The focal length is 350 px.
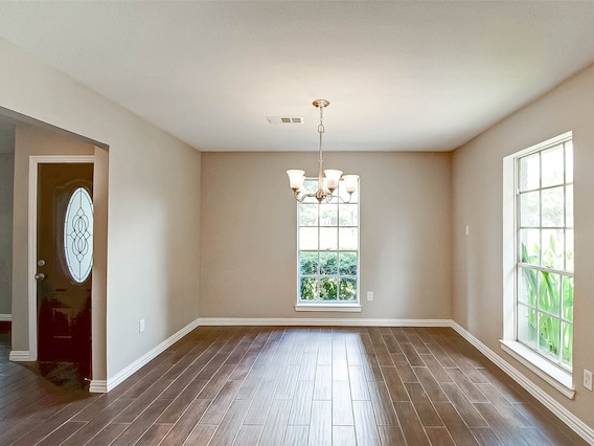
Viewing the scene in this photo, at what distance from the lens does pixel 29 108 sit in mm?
2284

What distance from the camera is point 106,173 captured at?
3128 mm

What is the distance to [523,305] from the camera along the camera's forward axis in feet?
10.8

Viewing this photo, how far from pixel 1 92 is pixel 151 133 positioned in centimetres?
171

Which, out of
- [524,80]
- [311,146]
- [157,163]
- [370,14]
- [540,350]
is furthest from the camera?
[311,146]

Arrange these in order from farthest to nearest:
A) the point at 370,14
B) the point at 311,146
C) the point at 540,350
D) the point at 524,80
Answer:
the point at 311,146 > the point at 540,350 > the point at 524,80 > the point at 370,14

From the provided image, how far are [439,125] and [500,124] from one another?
584 mm

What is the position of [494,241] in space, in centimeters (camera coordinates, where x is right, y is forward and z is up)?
(209, 362, -19)

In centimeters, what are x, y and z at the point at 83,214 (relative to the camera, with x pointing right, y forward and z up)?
(-226, 379, 9)

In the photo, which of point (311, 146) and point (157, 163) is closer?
point (157, 163)

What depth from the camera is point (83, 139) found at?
9.47 feet

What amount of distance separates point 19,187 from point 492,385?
4.98 meters

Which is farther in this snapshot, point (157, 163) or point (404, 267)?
point (404, 267)

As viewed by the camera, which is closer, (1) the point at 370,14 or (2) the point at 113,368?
(1) the point at 370,14

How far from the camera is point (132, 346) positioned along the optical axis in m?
3.44

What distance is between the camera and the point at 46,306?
12.3ft

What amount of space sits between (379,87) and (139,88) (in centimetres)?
187

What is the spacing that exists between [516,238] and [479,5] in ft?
8.16

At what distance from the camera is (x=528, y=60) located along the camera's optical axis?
216 cm

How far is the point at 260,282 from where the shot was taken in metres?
5.10

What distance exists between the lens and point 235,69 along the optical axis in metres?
2.40

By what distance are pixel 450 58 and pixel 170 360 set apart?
12.3 ft

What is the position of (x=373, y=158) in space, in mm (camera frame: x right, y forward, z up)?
(1114, 4998, 928)
